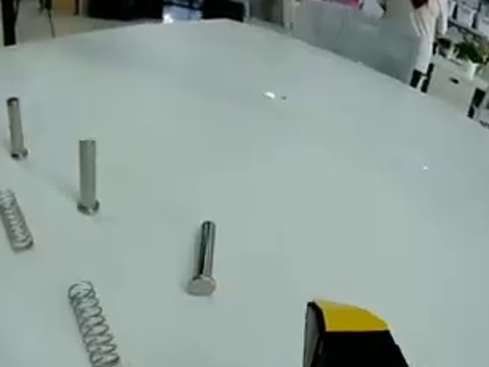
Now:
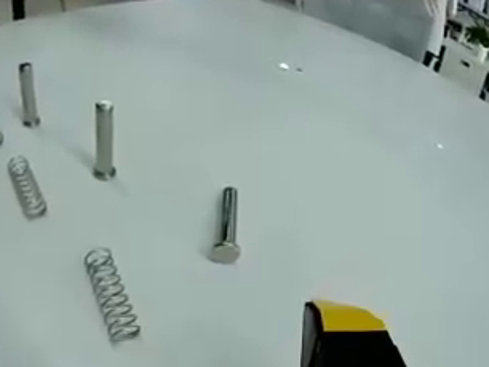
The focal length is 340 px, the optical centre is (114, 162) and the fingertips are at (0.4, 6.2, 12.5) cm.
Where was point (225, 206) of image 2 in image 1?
[203, 240]
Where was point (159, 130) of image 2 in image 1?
[142, 162]
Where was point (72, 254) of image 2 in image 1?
[57, 287]
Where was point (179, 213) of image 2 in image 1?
[160, 246]
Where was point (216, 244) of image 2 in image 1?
[193, 278]
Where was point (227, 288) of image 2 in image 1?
[207, 318]
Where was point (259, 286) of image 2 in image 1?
[240, 315]
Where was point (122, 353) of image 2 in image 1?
out of view
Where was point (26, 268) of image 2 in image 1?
[12, 299]
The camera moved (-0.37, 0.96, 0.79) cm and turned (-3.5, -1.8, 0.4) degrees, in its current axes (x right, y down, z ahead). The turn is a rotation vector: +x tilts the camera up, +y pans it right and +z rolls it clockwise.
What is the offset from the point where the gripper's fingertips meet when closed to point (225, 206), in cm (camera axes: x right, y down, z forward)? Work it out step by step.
Same point in image 1: (203, 240)
Lens distortion: too large to triangulate
Depth by eye ~ 21.6 cm
Right of the camera ~ 7.4 cm
Down from the camera ~ 2.9 cm
Offset = (right, down, depth) - fingertips = (7.4, 2.9, 21.6) - (0.4, 6.2, 12.5) = (7.0, -3.3, 9.1) cm
Between the fingers? no
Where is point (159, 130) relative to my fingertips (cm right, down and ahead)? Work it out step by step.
Same point in image 1: (142, 162)
Lens distortion: small
With the camera's turn undone = (142, 162) rotated by (3.5, 1.8, -0.4) degrees = (153, 141)
Shift in y = 141 - 130 = 11 px
Pixels from centre = 141 - 162 = -21 px
Depth = (focal length * move down - pixels from centre * move ahead) / shift = (340 * 0.96 - (-21) * 0.79) / 11 = (326.4 - (-16.59)) / 11 = 342.99 / 11 = 31.2 cm
Right of the camera = (x - centre x) * depth / focal length = (159 - 114) * 31.2 / 340 = 4.1 cm
Down from the camera = (y - centre y) * depth / focal length = (130 - 162) * 31.2 / 340 = -2.9 cm
Offset = (right, down, depth) - fingertips = (4.1, -2.9, 31.2) - (0.4, 6.2, 12.5) = (3.7, -9.1, 18.7) cm
Between the fingers? no
